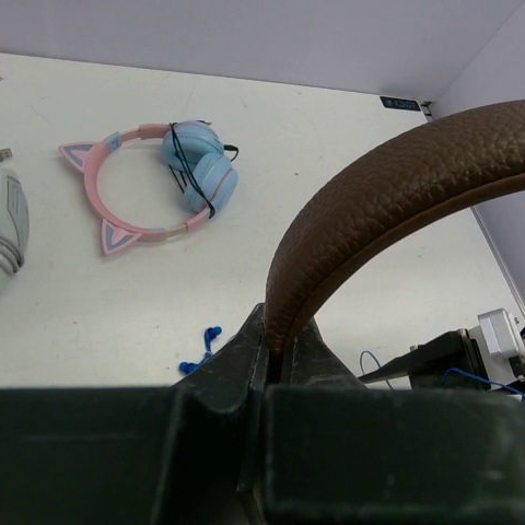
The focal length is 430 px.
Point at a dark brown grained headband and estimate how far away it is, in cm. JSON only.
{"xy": [466, 159], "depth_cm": 8.0}
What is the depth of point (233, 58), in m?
0.763
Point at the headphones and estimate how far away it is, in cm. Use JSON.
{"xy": [206, 177], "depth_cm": 58.7}
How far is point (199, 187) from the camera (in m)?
0.586
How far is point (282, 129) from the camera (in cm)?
78.9
